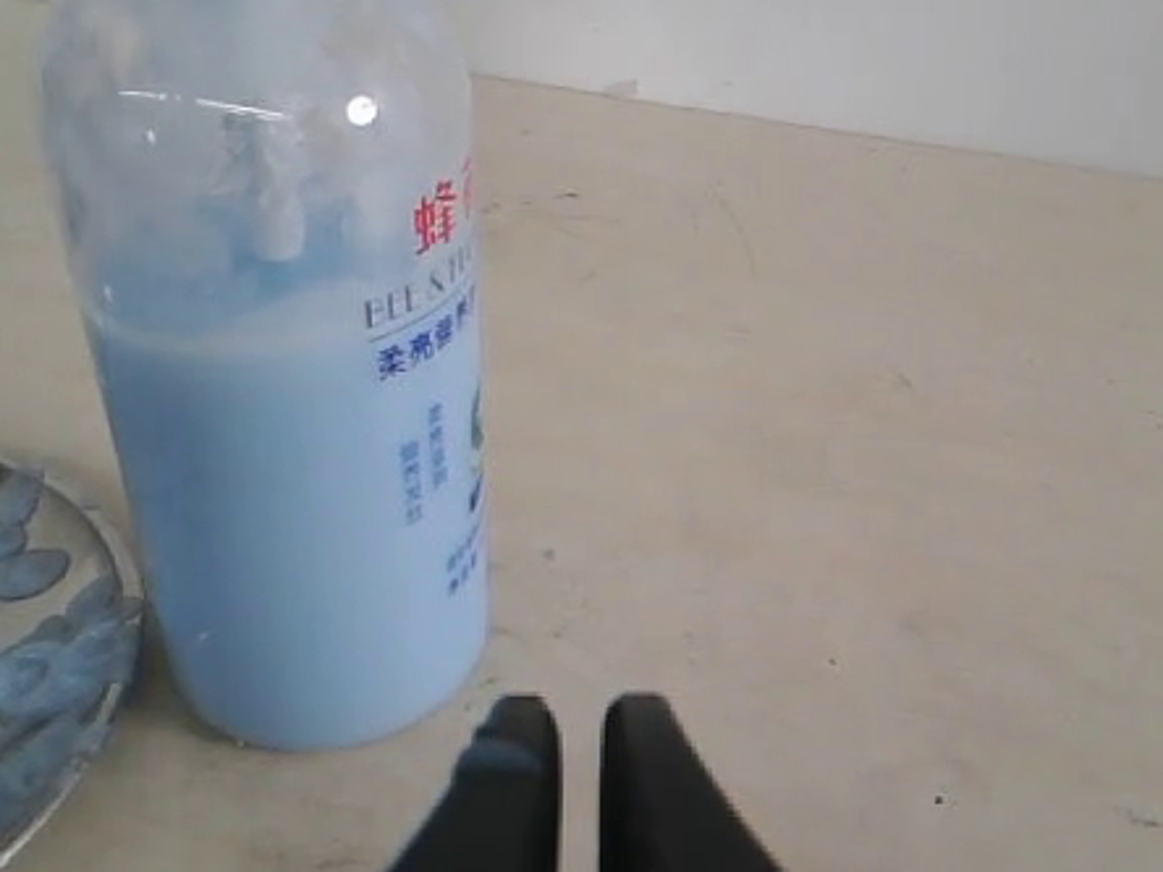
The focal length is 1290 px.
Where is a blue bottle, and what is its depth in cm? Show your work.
Position in the image: (286, 443)
Edge pixels: (85, 317), (480, 292)
Apparent size = √((480 - 85)² + (317 - 292)²) = 396 px
True size ≈ 8.0 cm
Depth = focal length × true size / apparent size = 1290 × 8.0 / 396 = 26.1 cm
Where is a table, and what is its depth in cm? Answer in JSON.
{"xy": [1020, 443], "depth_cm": 42.0}
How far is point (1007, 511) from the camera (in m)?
0.392
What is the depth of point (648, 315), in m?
0.485
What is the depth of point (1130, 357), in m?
0.463
